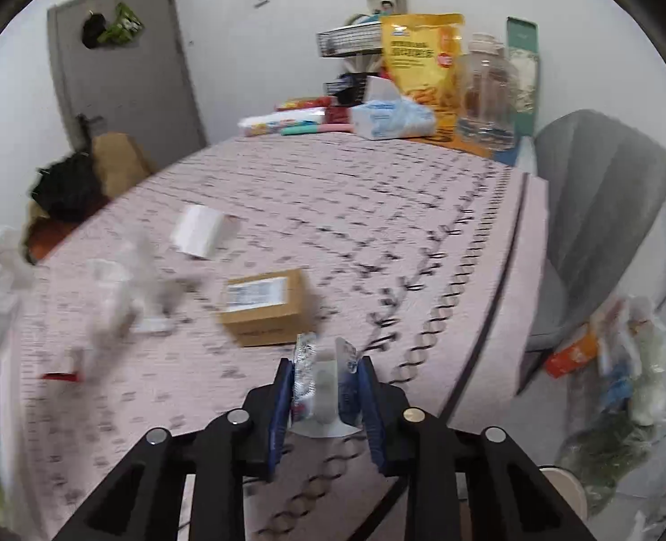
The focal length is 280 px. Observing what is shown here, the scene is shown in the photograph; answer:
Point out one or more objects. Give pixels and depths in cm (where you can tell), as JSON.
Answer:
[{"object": "red-edged scrap", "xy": [60, 376]}, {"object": "clear plastic blister wrapper", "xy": [323, 385]}, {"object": "small cardboard box", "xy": [262, 307], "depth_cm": 13.5}, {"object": "grey chair", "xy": [601, 219]}]

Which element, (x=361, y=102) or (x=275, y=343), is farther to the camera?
(x=361, y=102)

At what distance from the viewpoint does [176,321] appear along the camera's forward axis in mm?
171

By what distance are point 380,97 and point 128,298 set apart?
47.1 cm

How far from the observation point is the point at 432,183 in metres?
0.29

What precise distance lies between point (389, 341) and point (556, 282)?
26.50 inches

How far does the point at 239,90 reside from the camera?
1.21 metres

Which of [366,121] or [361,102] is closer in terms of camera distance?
[366,121]

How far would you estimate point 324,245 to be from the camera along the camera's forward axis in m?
0.22

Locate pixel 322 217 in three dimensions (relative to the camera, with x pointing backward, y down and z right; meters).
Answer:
(-0.250, -0.049, -0.010)

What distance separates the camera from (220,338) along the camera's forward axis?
157mm

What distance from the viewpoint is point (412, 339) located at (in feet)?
0.48

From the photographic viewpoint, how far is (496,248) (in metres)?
0.20

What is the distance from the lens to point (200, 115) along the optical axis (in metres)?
1.54

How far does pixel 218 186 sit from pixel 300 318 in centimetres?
29.8

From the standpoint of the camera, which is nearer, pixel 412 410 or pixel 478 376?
pixel 412 410

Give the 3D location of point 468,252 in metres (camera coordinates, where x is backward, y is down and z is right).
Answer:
(-0.197, -0.016, 0.105)

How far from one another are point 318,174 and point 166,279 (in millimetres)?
217
